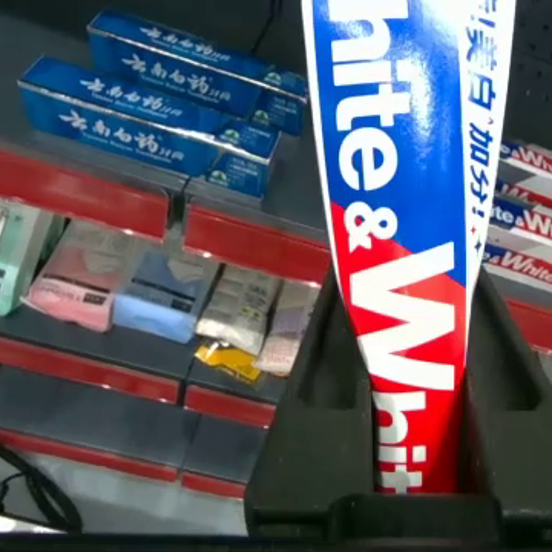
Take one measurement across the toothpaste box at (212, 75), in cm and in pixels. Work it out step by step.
Physical size ≈ 18.2 cm
Edges: (89, 32), (303, 107)
Size in pixels = sqrt((303 - 89)^2 + (107 - 32)^2) = 227 px
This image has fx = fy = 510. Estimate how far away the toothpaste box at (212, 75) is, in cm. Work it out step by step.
Distance = focal length * physical size / size in pixels = 510 * 18.2 / 227 = 40.9 cm
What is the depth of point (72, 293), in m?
0.724
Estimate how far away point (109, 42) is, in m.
0.418
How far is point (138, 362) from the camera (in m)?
0.736
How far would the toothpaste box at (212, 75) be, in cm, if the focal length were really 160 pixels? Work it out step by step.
Distance = focal length * physical size / size in pixels = 160 * 18.2 / 227 = 12.8 cm
